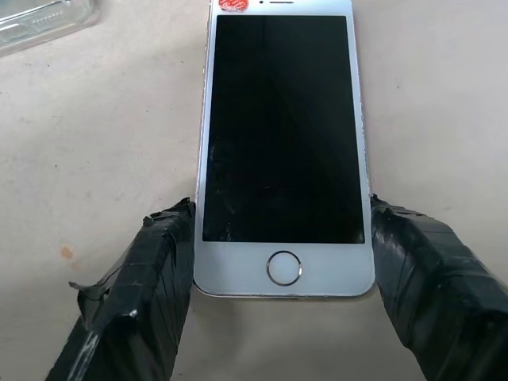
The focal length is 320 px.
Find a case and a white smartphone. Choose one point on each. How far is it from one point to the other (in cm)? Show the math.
Case: pixel (30, 23), depth ≈ 12.7 cm
White smartphone: pixel (282, 214), depth ≈ 9.7 cm
Offset in the image plane ≈ 12.5 cm
Depth offset = 12.7 − 9.7 = 3.0 cm
Straight-line distance = √(offset in the image plane² + depth offset²) = √(12.5² + 3.0²) = 12.9 cm
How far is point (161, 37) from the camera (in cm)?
12.6
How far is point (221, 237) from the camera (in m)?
0.095
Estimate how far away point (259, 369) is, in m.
0.089
